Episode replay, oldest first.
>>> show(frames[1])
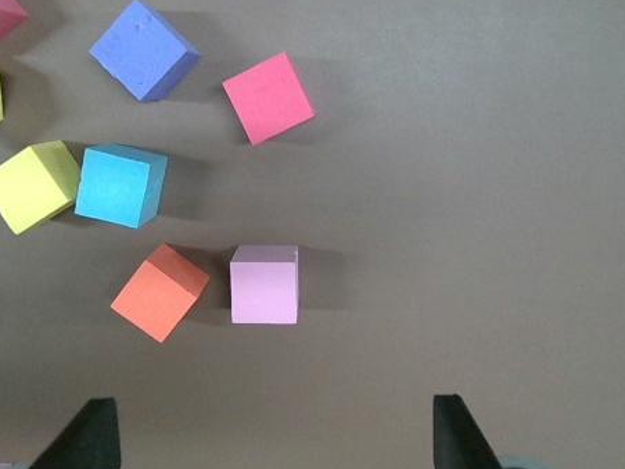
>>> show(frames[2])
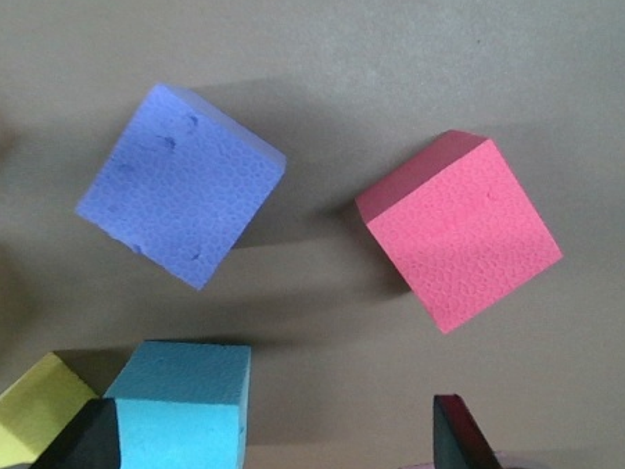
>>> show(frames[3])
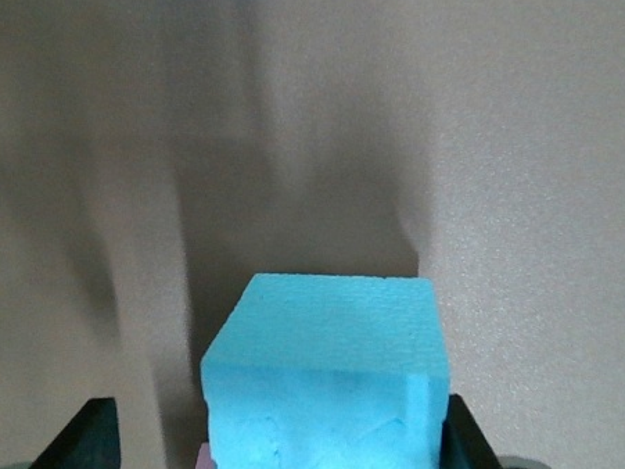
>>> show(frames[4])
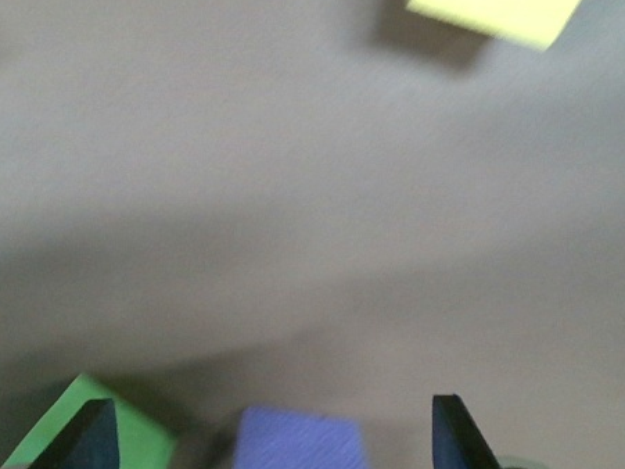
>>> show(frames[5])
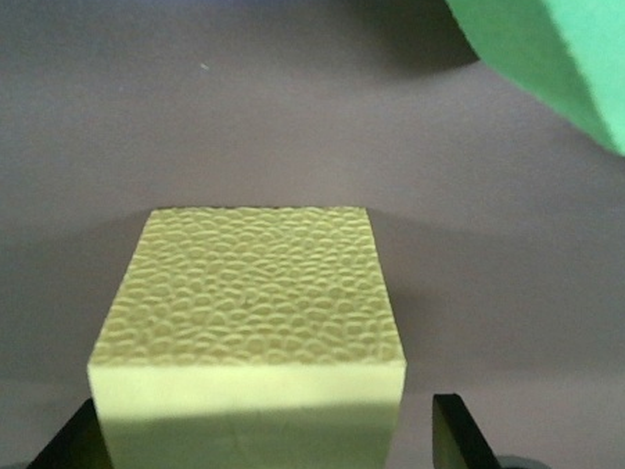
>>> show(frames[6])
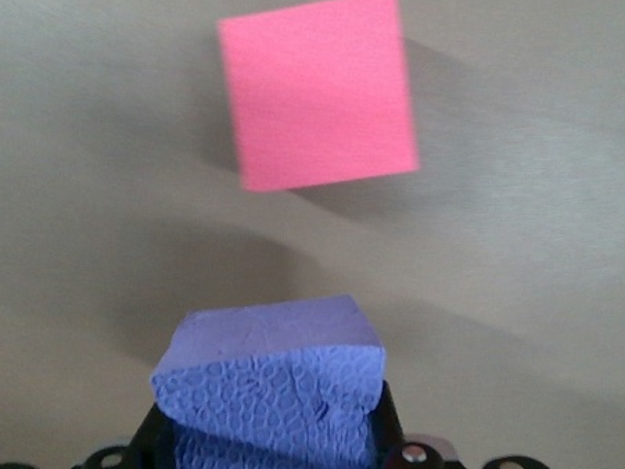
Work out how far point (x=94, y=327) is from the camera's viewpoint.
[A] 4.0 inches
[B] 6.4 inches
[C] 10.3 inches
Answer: C
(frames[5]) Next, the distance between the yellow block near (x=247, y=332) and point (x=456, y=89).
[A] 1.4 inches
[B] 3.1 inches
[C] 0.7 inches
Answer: B
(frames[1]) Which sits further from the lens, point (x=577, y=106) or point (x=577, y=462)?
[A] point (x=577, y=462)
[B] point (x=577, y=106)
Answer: A
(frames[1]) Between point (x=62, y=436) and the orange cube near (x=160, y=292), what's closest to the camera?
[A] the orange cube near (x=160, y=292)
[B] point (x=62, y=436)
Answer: B
